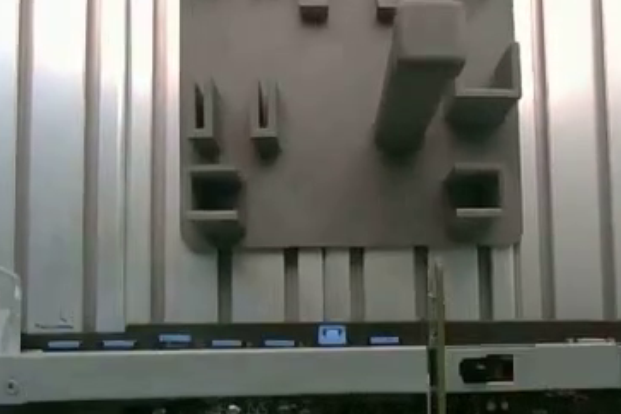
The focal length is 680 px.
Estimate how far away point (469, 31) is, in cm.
42.6
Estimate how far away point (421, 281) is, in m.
0.419
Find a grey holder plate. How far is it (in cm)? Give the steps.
Position in the image: (293, 17)
Edge pixels: (181, 72), (518, 68)
Apparent size = √((518 - 181)² + (72 - 68)²) = 337 px
Physical size ≈ 20.1 cm
Depth = focal length · physical size / apparent size = 680 · 20.1 / 337 = 40.6 cm
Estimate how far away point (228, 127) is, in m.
0.408
